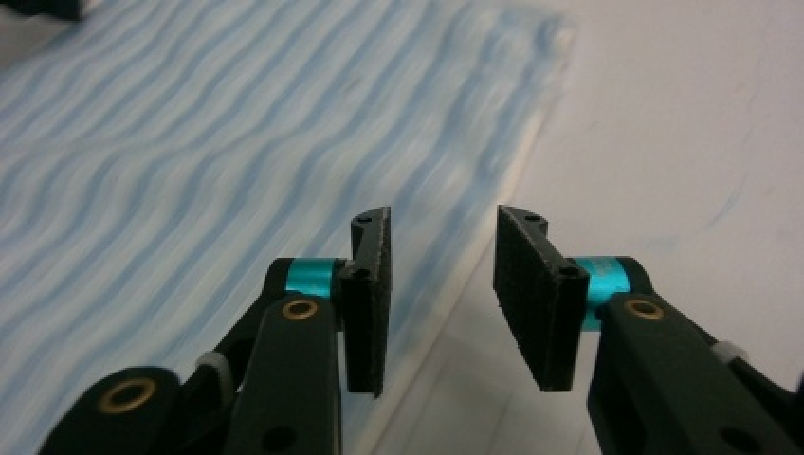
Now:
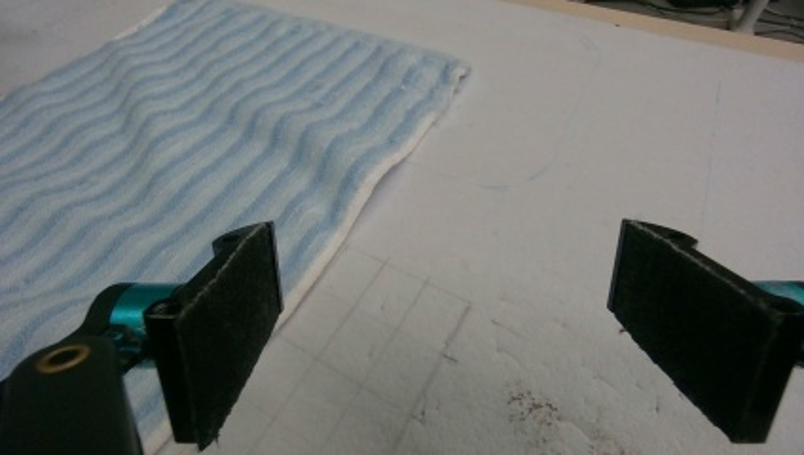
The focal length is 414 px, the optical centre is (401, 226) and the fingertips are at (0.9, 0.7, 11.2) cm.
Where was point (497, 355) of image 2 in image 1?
out of view
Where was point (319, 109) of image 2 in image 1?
[365, 121]
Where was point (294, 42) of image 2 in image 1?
[308, 7]
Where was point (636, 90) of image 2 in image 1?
out of view
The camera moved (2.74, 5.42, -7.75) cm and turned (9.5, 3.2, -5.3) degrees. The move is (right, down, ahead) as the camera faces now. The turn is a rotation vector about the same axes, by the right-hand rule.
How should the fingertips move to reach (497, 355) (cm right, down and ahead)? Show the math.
In image 1: out of view, so can't triangulate
Depth by eye ≈ 14.9 cm
Right of the camera = (x - centre x) * depth / focal length = (497 - 401) * 14.9 / 414 = 3.5 cm
Down from the camera = (y - centre y) * depth / focal length = (355 - 226) * 14.9 / 414 = 4.6 cm
Offset = (right, down, depth) - fingertips = (3.5, 4.6, 14.9) - (0.9, 0.7, 11.2) = (2.6, 3.9, 3.7) cm
Would the fingertips close on that exact spot? no
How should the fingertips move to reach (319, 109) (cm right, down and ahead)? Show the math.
In image 1: (365, 121)
Lens distortion: small
With the camera's turn undone = (365, 121) rotated by (-9.5, -3.2, 5.3) degrees = (349, 187)
Shift in y = 187 - 109 = 78 px
Pixels from centre = 187 - 226 = -39 px
Depth = (focal length * move down - pixels from centre * move ahead) / shift = (414 * 5.42 - (-39) * (-7.75)) / 78 = (2243.88 - 302.25) / 78 = 1941.63 / 78 = 24.9 cm
Right of the camera = (x - centre x) * depth / focal length = (319 - 401) * 24.9 / 414 = -4.9 cm
Down from the camera = (y - centre y) * depth / focal length = (109 - 226) * 24.9 / 414 = -7.0 cm
Offset = (right, down, depth) - fingertips = (-4.9, -7.0, 24.9) - (0.9, 0.7, 11.2) = (-5.8, -7.7, 13.7) cm
Would the fingertips close on that exact spot? no
